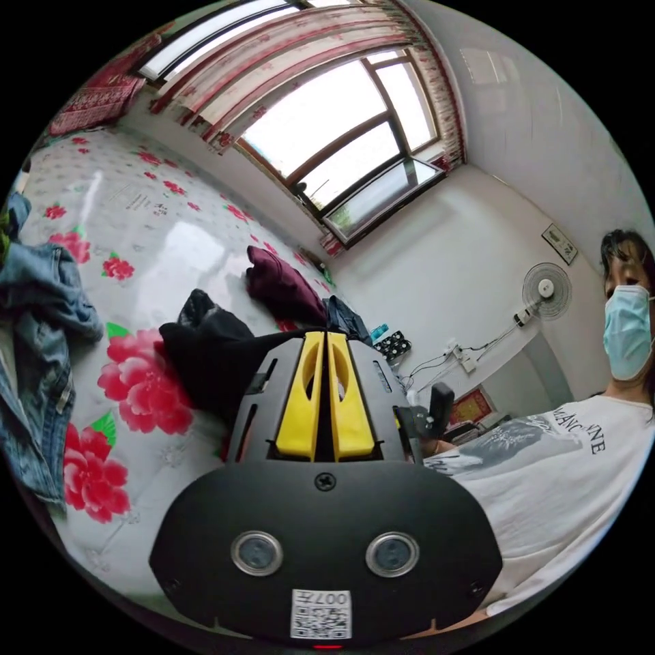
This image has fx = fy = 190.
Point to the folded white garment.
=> I don't see the folded white garment anywhere in the frame.
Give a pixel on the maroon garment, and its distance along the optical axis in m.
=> (280,288), 0.68 m
